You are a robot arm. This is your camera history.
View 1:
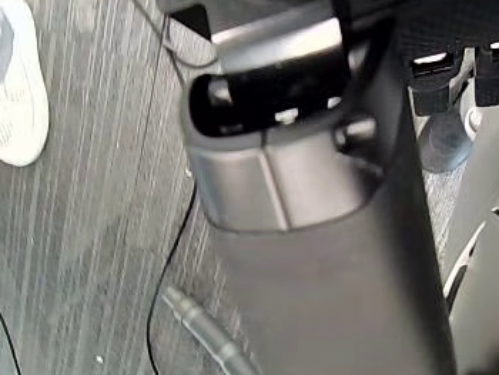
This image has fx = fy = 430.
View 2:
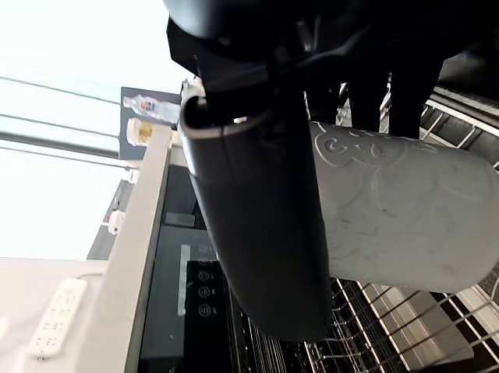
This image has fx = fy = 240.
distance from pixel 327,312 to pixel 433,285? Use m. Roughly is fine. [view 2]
Roughly 0.05 metres

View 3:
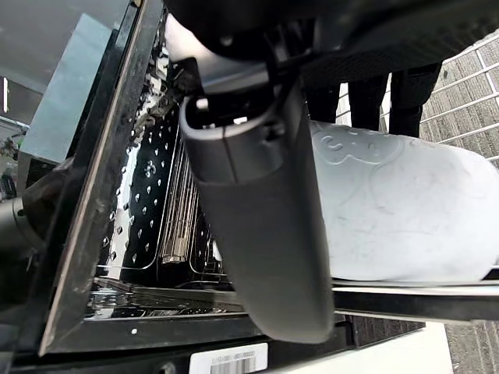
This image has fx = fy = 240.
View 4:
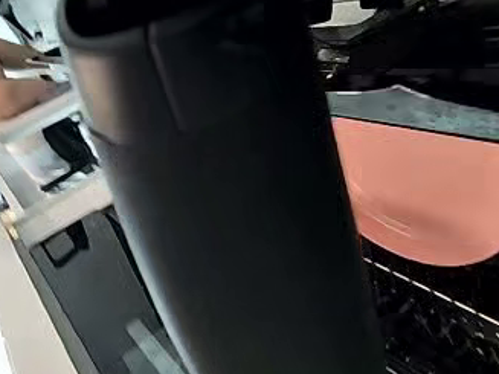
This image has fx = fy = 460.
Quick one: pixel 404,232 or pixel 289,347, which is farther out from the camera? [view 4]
Pixel 404,232

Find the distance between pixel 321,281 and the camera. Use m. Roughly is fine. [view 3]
Roughly 0.06 metres

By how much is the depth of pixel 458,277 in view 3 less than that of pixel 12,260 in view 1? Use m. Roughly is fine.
0.75 metres

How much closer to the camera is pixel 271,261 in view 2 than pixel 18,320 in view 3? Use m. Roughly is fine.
0.05 metres

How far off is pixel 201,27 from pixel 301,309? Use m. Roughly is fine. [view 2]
Roughly 0.07 metres

